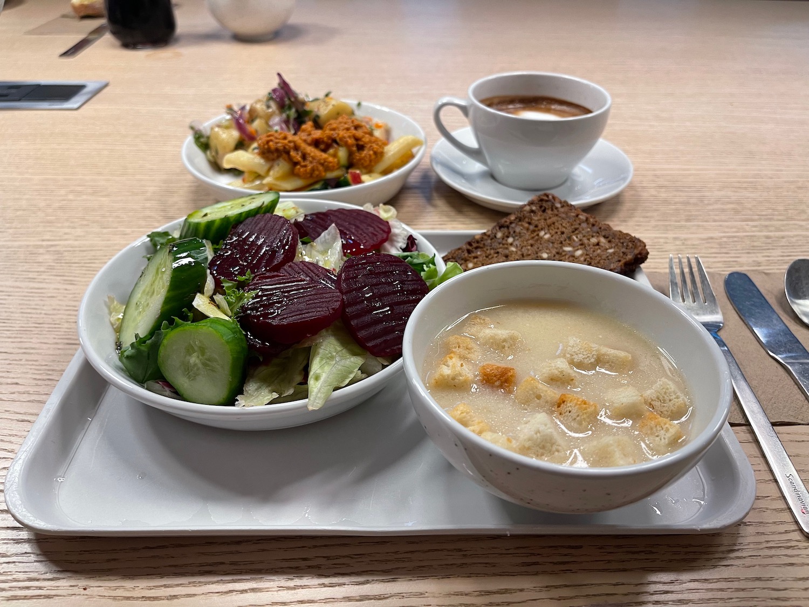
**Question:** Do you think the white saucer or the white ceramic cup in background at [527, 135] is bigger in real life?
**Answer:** The white saucer.

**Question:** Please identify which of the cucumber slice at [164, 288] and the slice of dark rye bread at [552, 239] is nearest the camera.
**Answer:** The cucumber slice.

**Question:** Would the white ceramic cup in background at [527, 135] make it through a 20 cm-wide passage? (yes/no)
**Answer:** Yes.

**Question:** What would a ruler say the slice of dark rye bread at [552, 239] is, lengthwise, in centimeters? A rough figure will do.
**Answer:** About 12 cm.

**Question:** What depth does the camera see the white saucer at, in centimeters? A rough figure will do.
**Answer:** About 57 cm.

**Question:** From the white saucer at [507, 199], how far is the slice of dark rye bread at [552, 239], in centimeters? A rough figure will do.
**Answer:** About 10 cm.

